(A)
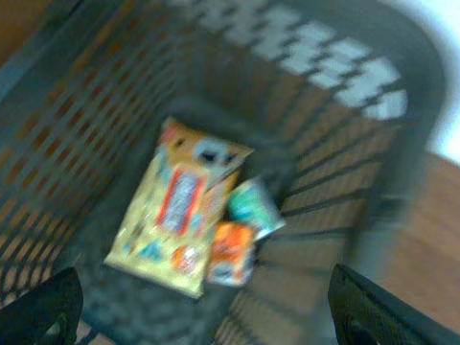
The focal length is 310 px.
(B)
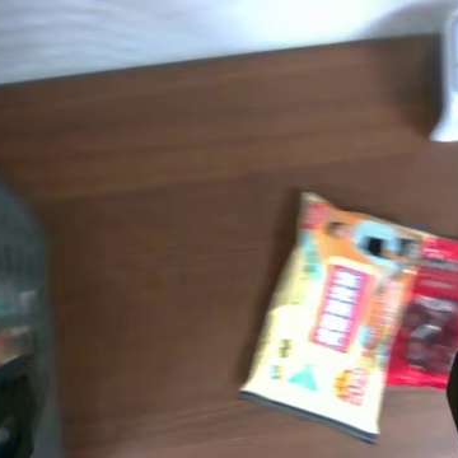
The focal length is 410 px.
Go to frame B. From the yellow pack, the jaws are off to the left as seen in the photo.
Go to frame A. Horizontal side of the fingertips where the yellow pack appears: left
